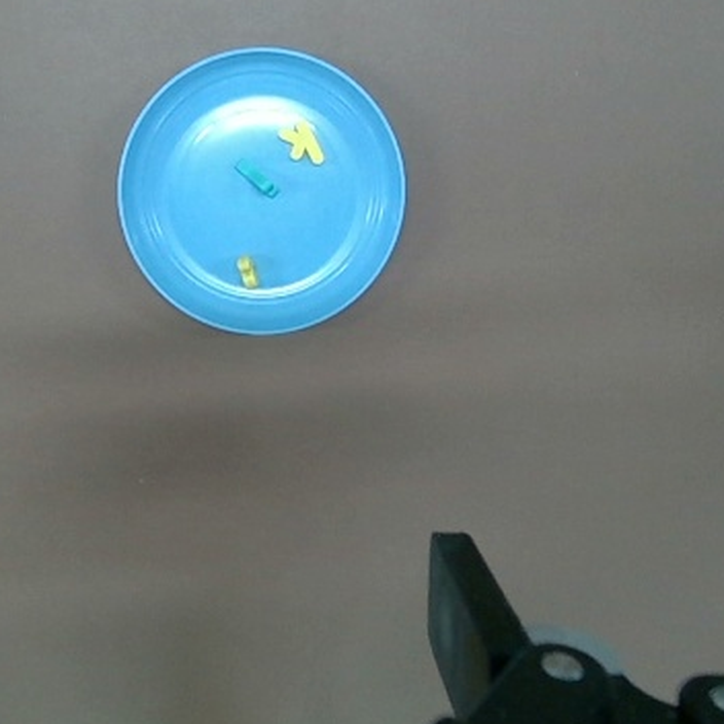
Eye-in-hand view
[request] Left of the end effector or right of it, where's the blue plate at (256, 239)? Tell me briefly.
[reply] Horizontally, the blue plate at (256, 239) is offset from the gripper to the right.
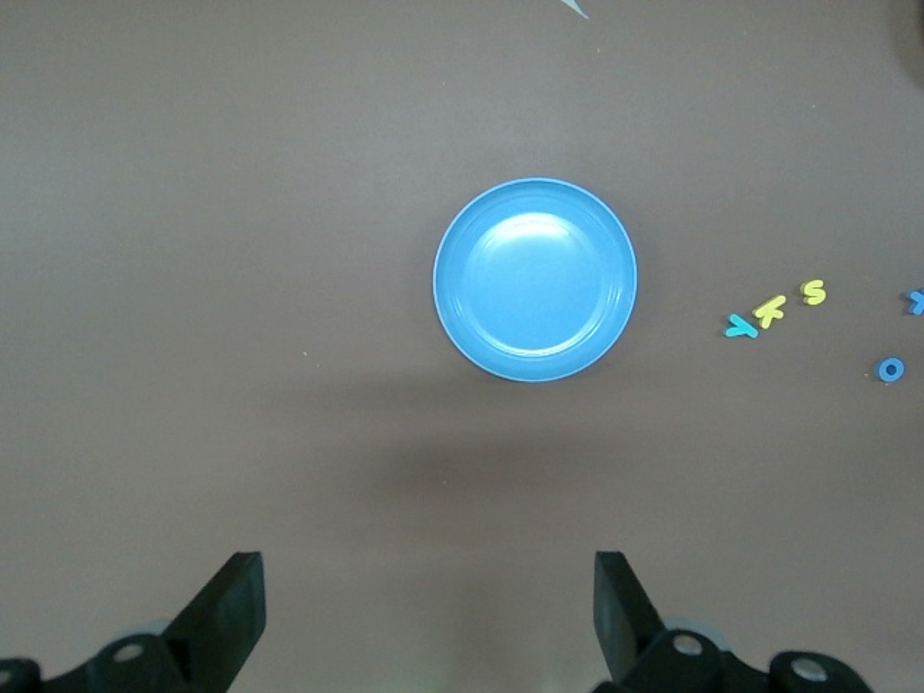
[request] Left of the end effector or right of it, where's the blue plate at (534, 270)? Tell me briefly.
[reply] Horizontally, the blue plate at (534, 270) is offset from the gripper to the right.
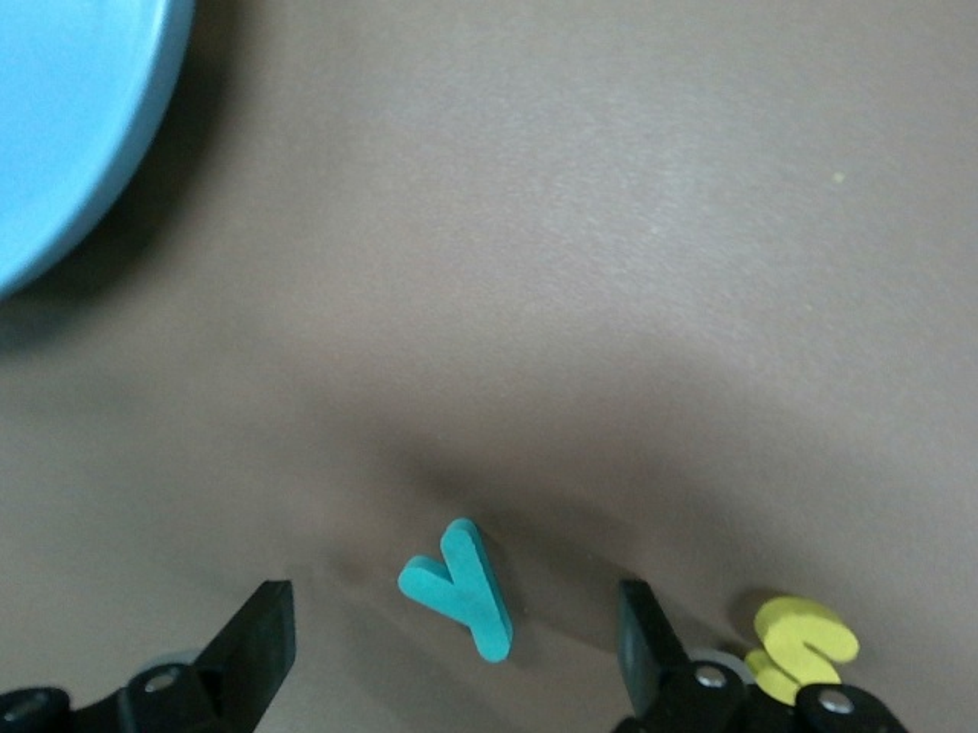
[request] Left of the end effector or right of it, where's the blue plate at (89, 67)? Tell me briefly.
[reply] Horizontally, the blue plate at (89, 67) is offset from the gripper to the left.
